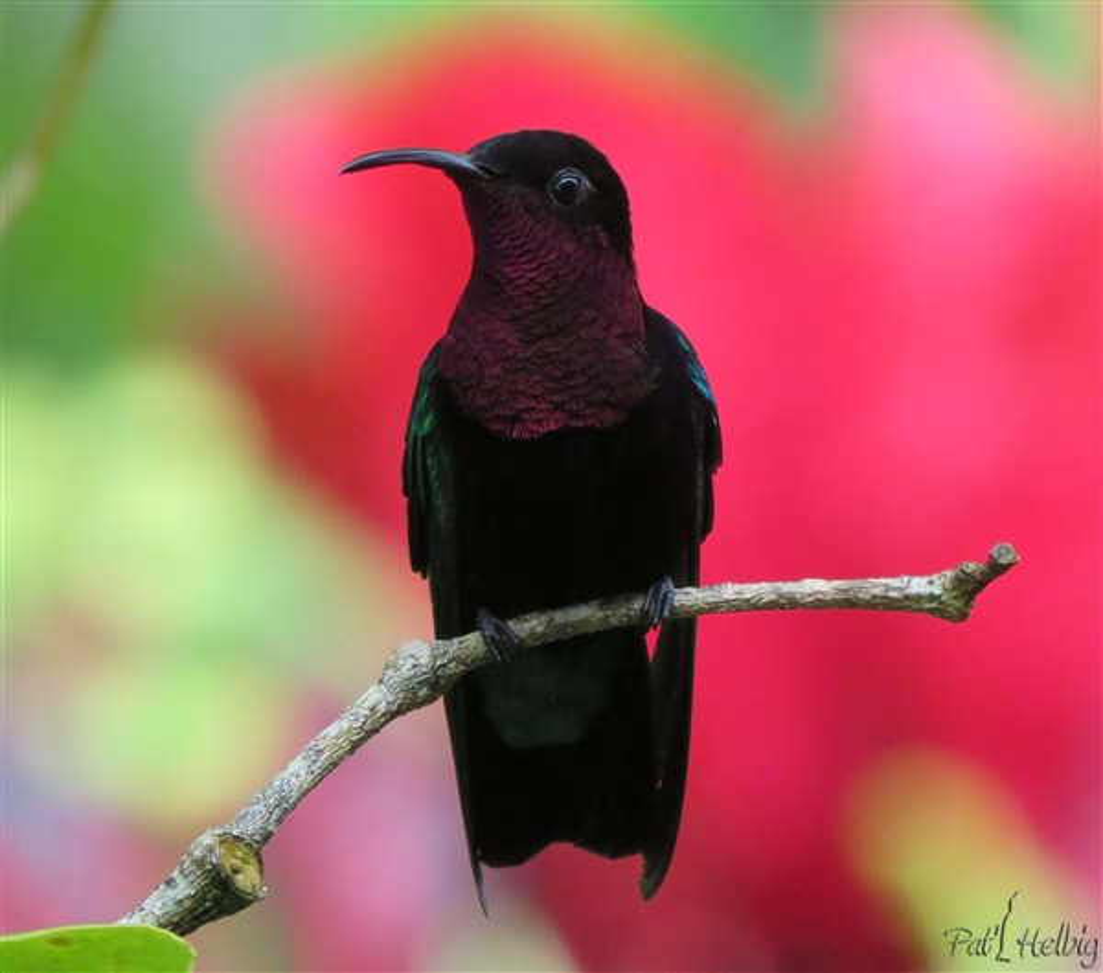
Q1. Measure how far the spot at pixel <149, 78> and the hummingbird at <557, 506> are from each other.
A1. As the crow flies, the spot at pixel <149, 78> to the hummingbird at <557, 506> is 0.108 m.

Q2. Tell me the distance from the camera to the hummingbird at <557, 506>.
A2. The hummingbird at <557, 506> sits 0.326 m from the camera.

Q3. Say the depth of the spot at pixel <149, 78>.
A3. The depth of the spot at pixel <149, 78> is 0.371 m.

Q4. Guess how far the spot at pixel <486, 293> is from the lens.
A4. Seen from the camera, the spot at pixel <486, 293> lies at a depth of 0.323 m.

